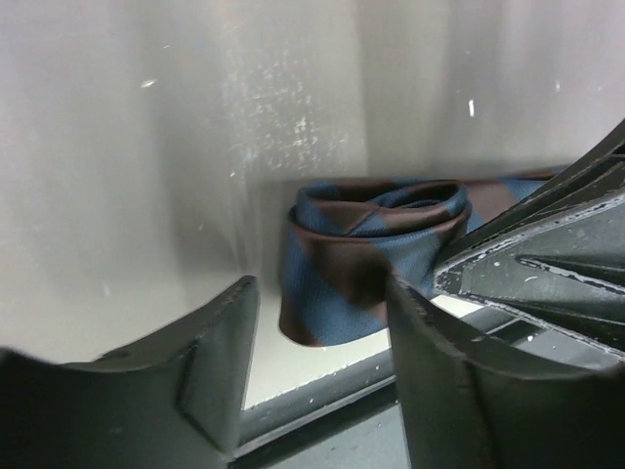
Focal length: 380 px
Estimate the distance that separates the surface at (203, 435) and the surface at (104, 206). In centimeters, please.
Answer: 8.3 cm
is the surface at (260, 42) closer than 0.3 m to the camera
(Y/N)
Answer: Y
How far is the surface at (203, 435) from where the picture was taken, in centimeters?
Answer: 8.4 cm
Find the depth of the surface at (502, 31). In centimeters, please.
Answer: 17.7 cm
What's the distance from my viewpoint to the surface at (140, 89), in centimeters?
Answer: 12.2 cm
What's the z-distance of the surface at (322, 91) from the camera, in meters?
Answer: 0.148 m
